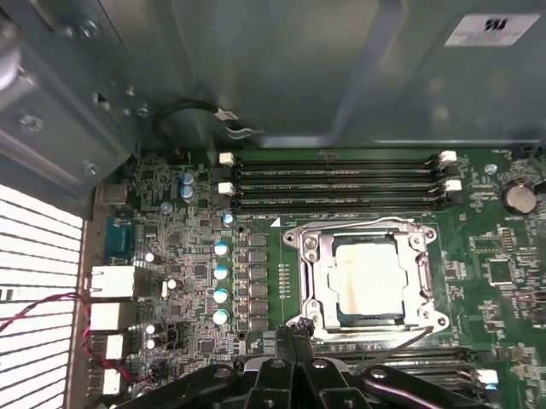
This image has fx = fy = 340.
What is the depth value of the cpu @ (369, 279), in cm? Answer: 21.1cm
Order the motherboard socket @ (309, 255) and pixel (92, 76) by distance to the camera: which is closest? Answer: pixel (92, 76)
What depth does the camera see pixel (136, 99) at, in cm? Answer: 17.3cm
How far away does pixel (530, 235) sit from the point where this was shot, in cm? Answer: 23.0cm
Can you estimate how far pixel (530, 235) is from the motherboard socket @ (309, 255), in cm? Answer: 15.5cm
